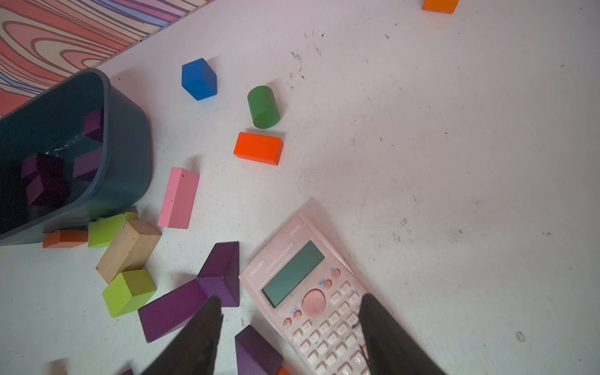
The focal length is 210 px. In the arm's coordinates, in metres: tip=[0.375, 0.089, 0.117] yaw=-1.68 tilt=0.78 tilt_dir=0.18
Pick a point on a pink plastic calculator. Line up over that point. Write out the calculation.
Pink plastic calculator: pixel (292, 272)
Going straight down, the gripper lands at: (319, 281)
Error right in the picture ≈ -0.024 m
Error up in the picture ≈ 0.006 m
Picture right, in the arm's axes = (cos(yaw), sin(yaw)) = (cos(-1.68), sin(-1.68)) = (-0.109, -0.994)
Picture up, in the arm's axes = (-sin(yaw), cos(yaw)) = (0.994, -0.109)
Move = error right × picture right + error up × picture up = -0.024 × (-0.109, -0.994) + 0.006 × (0.994, -0.109) = (0.009, 0.023) m
Goal = tip + move = (0.375, 0.089) + (0.009, 0.023) = (0.384, 0.112) m
Length of the move = √(0.009² + 0.023²) = 0.025 m
Lined up before moving (within 0.02 m)? 0.025 ≥ 0.02, so no
